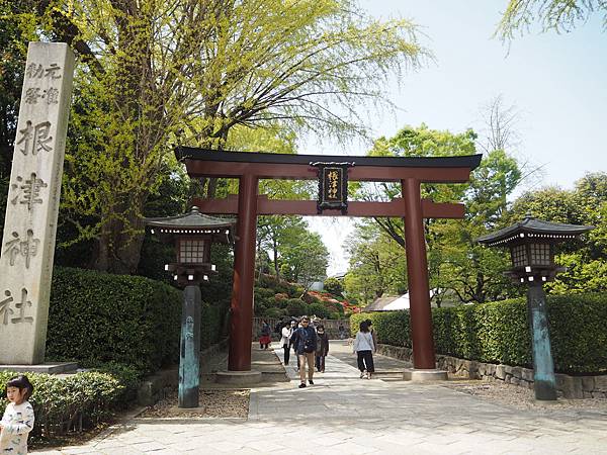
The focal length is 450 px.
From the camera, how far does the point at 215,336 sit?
20969 millimetres

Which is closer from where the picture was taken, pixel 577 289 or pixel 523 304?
pixel 523 304

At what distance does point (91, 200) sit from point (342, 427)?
5.95m

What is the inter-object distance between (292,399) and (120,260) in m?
4.80

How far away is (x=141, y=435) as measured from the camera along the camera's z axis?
5797 millimetres

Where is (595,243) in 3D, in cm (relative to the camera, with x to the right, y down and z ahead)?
(883, 47, 1347)

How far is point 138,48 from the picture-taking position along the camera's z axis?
8.37 metres

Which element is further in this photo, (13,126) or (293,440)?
(13,126)

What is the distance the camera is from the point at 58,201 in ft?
23.9

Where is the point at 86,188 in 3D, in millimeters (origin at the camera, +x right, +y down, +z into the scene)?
(-4674, -839, 9594)

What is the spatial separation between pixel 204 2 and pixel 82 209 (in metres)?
4.75

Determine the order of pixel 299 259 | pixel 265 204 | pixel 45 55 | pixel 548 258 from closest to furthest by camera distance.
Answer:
pixel 45 55 → pixel 548 258 → pixel 265 204 → pixel 299 259

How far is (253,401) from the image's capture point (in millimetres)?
8344

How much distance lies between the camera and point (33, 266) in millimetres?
6801

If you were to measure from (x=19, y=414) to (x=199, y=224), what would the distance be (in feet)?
17.0

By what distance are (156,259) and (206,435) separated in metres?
8.20

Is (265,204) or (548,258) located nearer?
(548,258)

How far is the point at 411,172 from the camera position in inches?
510

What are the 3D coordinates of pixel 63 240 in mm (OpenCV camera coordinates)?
(-5592, 294, 10367)

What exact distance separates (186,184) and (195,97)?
7.78 m

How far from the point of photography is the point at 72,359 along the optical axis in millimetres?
7926

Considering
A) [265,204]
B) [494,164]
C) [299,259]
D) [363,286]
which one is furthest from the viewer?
[299,259]

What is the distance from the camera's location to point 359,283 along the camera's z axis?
37.9 metres
